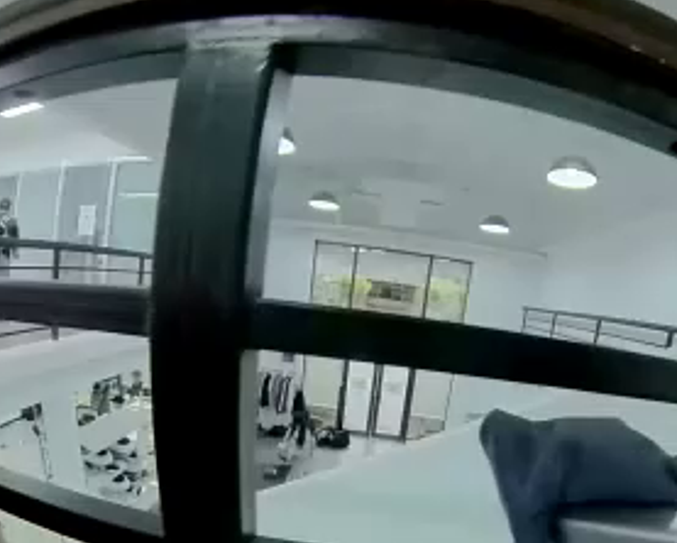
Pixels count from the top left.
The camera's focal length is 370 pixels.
What is the depth value of point <348, 238> in centimetres?
808 centimeters
I want to know how far point <86, 172> is from the camera. Report lengths in centimetres.
522 centimeters
Check whether the distance from the camera to point <409, 490> exceeds 300 centimeters. (Y/N)
N
I'd like the distance from the camera to point <487, 294>. Report lengths in centimetres.
752 centimeters
